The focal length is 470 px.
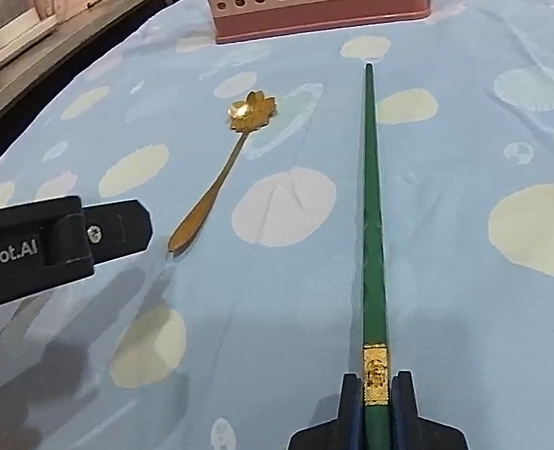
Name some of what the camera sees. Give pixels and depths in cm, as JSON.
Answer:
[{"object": "green chopstick", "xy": [373, 233], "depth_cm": 16.7}, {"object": "spoon", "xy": [223, 174], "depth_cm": 23.5}]

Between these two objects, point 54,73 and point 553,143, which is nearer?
point 553,143

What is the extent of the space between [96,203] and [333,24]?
0.736ft

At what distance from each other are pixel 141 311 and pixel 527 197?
156mm

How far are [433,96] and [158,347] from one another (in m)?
0.18

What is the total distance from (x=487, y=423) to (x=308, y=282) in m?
0.08

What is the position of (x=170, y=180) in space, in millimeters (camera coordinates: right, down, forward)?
(-57, -24, 249)

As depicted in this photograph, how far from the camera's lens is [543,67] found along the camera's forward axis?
0.740 ft

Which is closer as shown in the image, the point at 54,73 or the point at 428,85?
the point at 428,85

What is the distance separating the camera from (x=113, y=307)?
0.623ft

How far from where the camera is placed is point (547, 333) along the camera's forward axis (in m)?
0.12

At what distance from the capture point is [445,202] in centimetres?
17.3

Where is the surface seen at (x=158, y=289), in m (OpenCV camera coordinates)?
(-0.049, 0.025, 0.188)

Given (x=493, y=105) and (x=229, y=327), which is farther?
(x=493, y=105)

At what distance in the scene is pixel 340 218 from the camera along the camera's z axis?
18.4 centimetres

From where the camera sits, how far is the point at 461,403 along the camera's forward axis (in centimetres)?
11.5

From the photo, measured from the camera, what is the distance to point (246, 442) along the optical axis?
12.7 cm

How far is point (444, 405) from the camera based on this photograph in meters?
0.12
